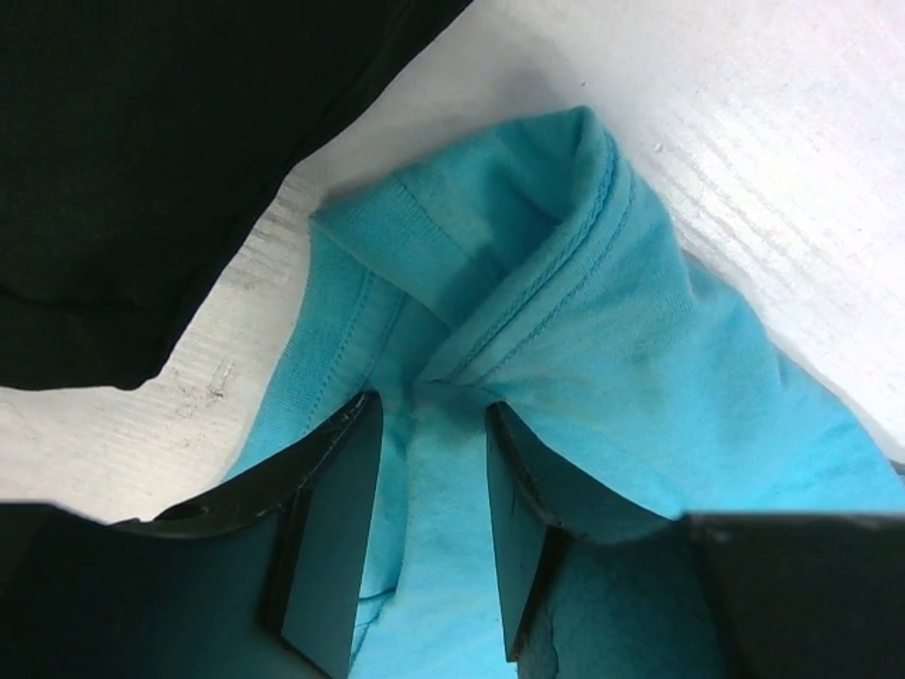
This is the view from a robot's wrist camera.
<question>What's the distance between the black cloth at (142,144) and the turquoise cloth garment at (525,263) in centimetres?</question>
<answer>8.0</answer>
